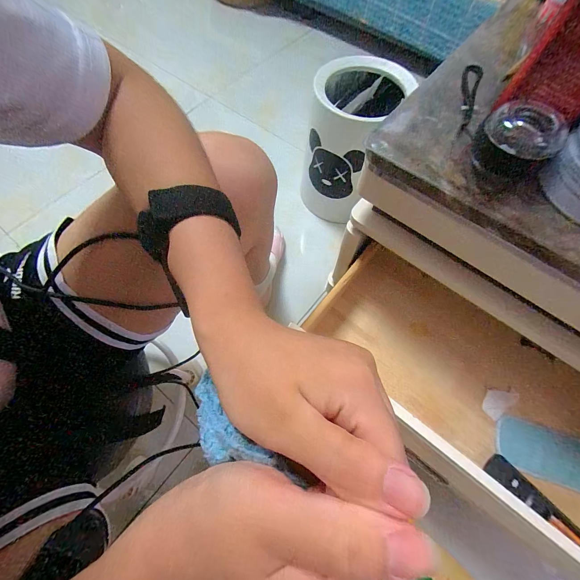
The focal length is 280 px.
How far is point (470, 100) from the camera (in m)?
0.340
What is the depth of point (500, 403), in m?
0.467
